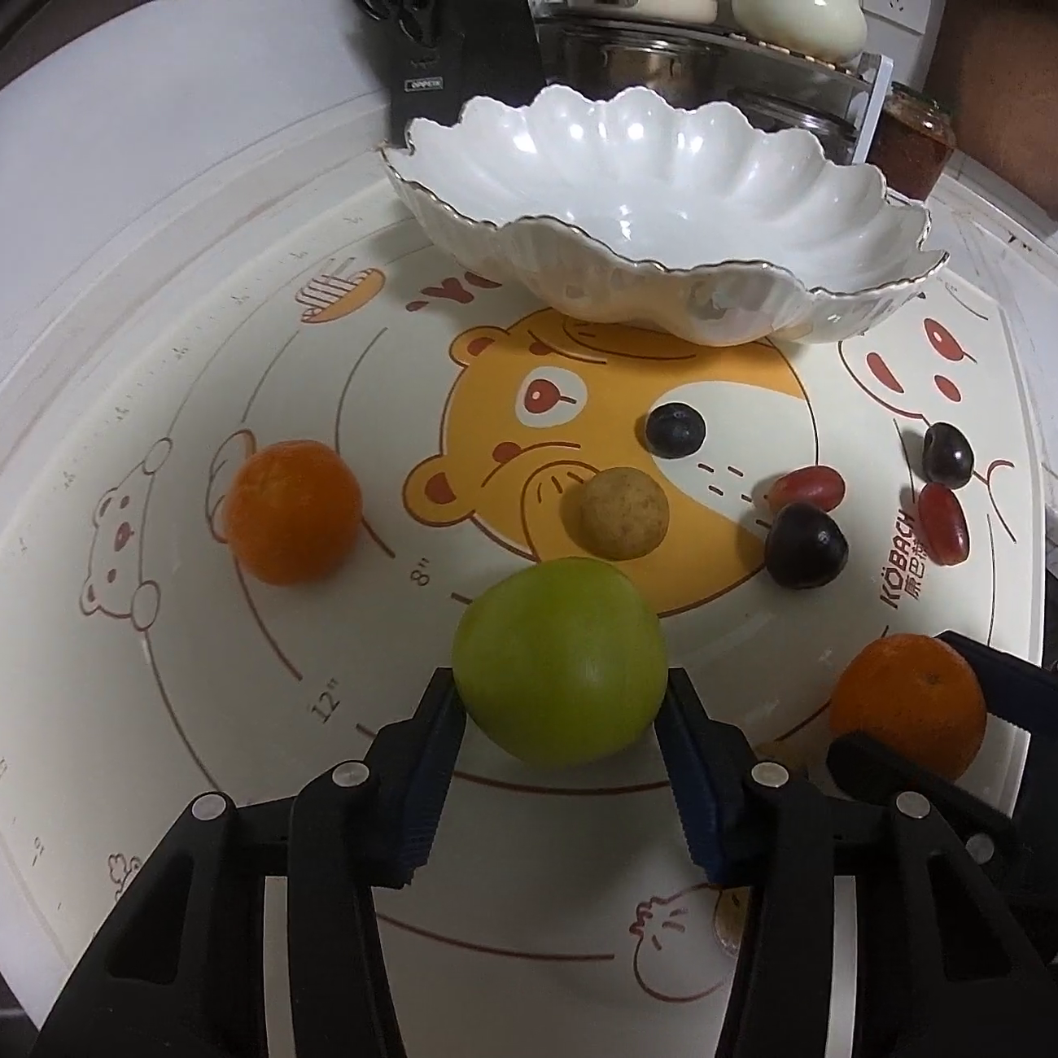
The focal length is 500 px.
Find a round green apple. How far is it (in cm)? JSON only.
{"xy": [557, 655], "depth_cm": 9.6}
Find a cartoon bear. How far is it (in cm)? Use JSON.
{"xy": [548, 402], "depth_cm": 18.5}
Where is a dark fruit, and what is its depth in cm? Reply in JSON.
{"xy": [806, 548], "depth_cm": 13.6}
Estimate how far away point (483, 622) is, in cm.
10.2
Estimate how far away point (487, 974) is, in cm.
10.0
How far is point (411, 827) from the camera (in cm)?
7.3
